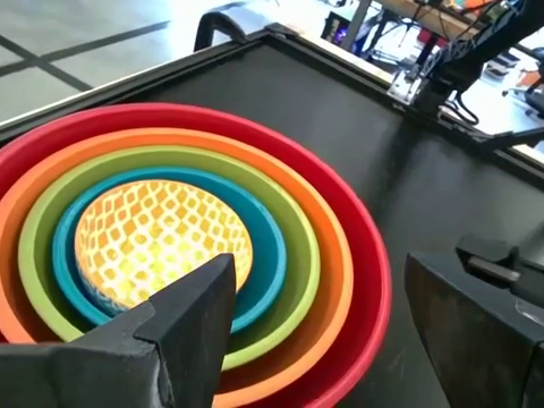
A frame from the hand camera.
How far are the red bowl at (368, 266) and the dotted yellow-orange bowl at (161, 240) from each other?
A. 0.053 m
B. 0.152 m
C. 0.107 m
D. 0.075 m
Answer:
B.
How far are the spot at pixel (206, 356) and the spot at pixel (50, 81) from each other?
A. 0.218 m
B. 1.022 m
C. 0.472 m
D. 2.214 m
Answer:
D.
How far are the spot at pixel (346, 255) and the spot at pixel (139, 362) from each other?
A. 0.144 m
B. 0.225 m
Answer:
B.
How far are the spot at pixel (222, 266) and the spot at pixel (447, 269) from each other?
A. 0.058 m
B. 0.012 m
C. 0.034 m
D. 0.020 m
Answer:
A.
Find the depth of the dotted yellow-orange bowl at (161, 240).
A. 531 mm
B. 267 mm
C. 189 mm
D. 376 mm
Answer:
B.
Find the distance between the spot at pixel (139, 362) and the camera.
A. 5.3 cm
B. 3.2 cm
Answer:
A.
